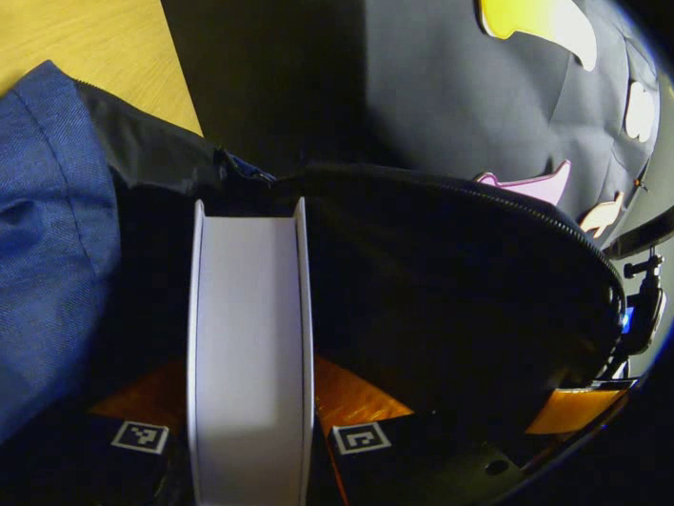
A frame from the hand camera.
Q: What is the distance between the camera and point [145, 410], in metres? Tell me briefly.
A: The camera sees point [145, 410] at a depth of 0.078 m.
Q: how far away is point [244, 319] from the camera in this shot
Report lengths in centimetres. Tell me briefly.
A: The depth of point [244, 319] is 9.1 cm.
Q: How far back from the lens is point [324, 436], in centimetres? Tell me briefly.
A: The camera is separated from point [324, 436] by 8.7 cm.
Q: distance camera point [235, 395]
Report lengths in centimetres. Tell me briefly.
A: Point [235, 395] has a depth from the camera of 8.7 cm.
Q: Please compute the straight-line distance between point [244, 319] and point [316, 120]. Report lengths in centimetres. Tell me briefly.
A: Between point [244, 319] and point [316, 120], the distance is 27.2 cm.
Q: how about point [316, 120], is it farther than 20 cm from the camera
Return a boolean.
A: true
